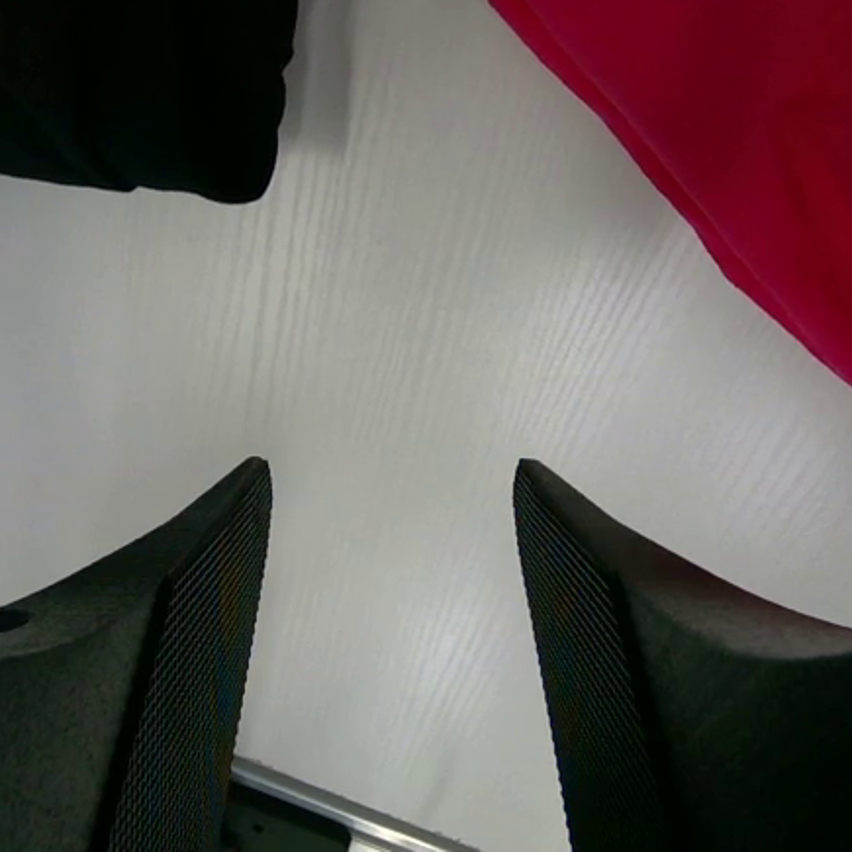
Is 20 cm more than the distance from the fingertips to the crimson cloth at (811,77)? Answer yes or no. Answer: Yes
